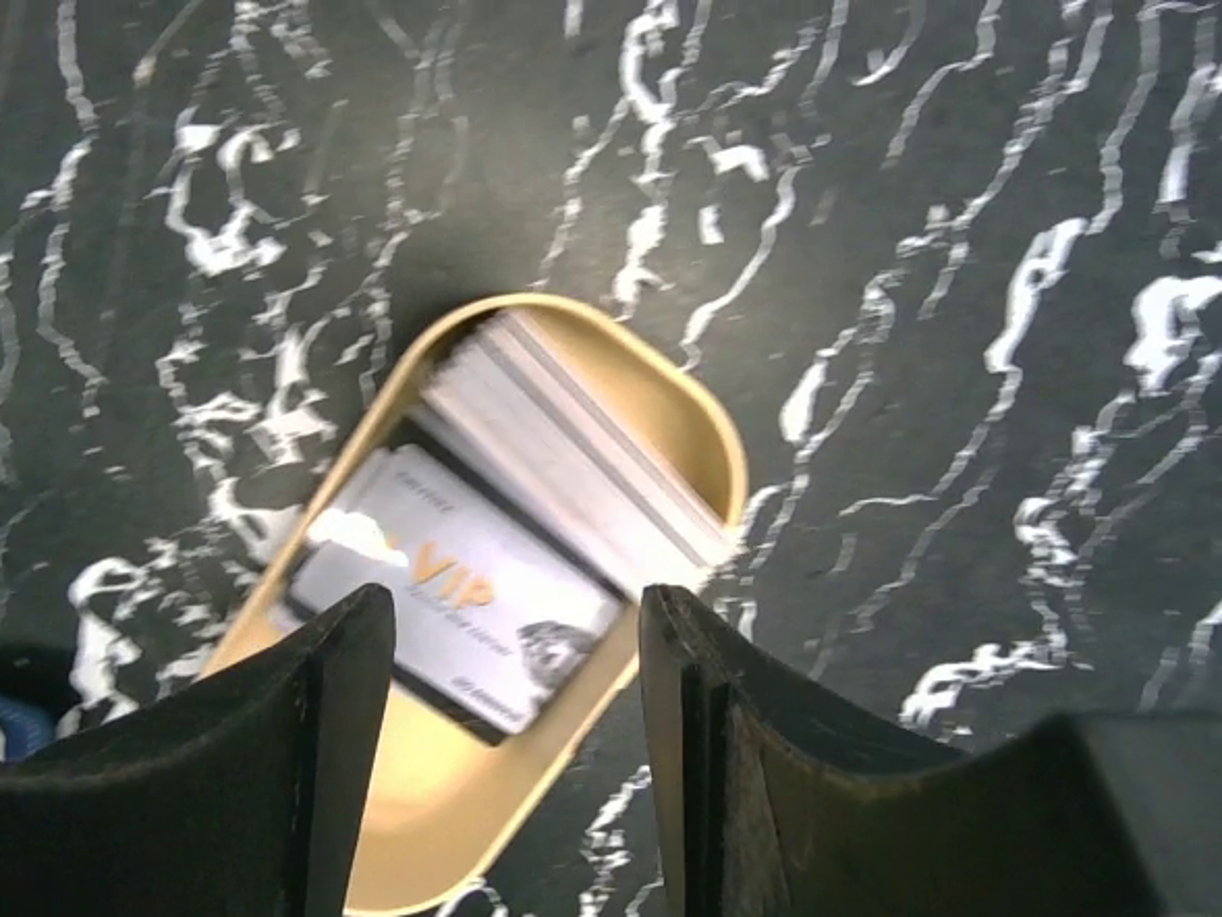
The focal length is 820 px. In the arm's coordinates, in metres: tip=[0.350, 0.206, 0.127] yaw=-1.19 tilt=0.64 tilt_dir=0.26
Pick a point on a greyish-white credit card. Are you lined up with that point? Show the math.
Greyish-white credit card: at (501, 617)
Spot straight below the gripper: (494, 483)
Gap right in the picture ≈ 0.001 m
Gap up in the picture ≈ -0.043 m
Picture right, in the arm's axes = (cos(yaw), sin(yaw)) = (cos(-1.19), sin(-1.19)) = (0.372, -0.928)
Picture up, in the arm's axes = (-sin(yaw), cos(yaw)) = (0.928, 0.372)
Move = gap right × picture right + gap up × picture up = 0.001 × (0.372, -0.928) + (-0.043) × (0.928, 0.372) = (-0.040, -0.017) m
New position = tip + move = (0.350, 0.206) + (-0.040, -0.017) = (0.310, 0.189) m
Length of the move = √((-0.040)² + (-0.017)²) = 0.043 m
Lined up (within 0.02 m)? 0.043 ≥ 0.02, so no
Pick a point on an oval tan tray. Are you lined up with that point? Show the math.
Oval tan tray: at (449, 797)
Spot straight below the gripper: (494, 483)
Gap right in the picture ≈ -0.017 m
Gap up in the picture ≈ -0.110 m
Picture right, in the arm's axes = (cos(yaw), sin(yaw)) = (cos(-1.19), sin(-1.19)) = (0.372, -0.928)
Picture up, in the arm's axes = (-sin(yaw), cos(yaw)) = (0.928, 0.372)
Move = gap right × picture right + gap up × picture up = -0.017 × (0.372, -0.928) + (-0.110) × (0.928, 0.372) = (-0.108, -0.025) m
New position = tip + move = (0.350, 0.206) + (-0.108, -0.025) = (0.242, 0.181) m
Length of the move = √((-0.108)² + (-0.025)²) = 0.111 m
Lined up (within 0.02 m)? 0.111 ≥ 0.02, so no
